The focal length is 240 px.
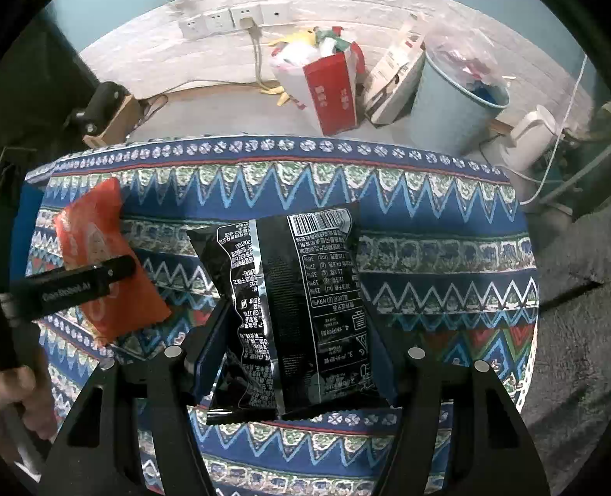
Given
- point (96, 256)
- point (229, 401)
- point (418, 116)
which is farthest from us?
point (418, 116)

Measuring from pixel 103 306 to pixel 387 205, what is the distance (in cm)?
24.7

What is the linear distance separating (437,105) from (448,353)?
547 millimetres

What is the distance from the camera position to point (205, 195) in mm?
180

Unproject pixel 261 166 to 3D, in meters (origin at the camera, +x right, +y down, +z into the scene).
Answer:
(-0.033, -0.062, 0.172)

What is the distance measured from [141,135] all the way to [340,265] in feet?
3.157

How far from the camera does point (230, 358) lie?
93mm

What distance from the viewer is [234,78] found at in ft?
2.109

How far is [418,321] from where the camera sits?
15.4 centimetres

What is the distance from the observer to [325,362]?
90mm

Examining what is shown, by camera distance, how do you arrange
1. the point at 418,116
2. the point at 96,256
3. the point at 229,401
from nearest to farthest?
the point at 229,401
the point at 96,256
the point at 418,116

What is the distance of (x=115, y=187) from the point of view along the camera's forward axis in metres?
0.172

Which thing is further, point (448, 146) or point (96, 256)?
point (448, 146)

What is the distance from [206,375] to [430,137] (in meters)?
0.697

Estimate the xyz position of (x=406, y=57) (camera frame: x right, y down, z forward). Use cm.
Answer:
(25.1, -46.0, 40.3)

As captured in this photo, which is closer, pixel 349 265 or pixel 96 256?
pixel 349 265

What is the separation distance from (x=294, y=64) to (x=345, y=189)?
0.403 m

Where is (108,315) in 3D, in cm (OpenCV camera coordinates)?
(-16.8, 5.9, 14.7)

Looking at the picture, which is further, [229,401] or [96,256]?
[96,256]

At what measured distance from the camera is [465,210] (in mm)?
159

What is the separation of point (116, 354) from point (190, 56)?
84.2 cm

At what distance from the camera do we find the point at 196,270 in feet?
0.583

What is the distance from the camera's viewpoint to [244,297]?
98mm
